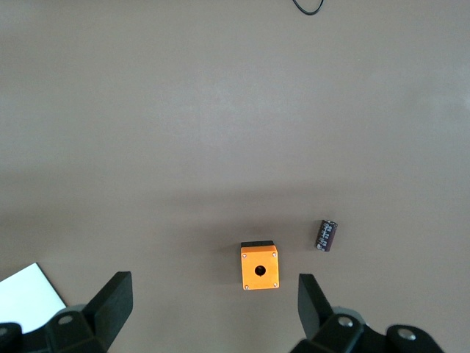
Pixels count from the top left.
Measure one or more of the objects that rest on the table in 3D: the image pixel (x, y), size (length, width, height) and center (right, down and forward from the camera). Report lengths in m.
1. orange box: [259, 259], [0.084, 0.072, 0.061], [0.050, 0.179, 0.589] m
2. black cylindrical capacitor: [327, 229], [0.062, 0.028, 0.026], [0.191, 0.123, 0.599] m

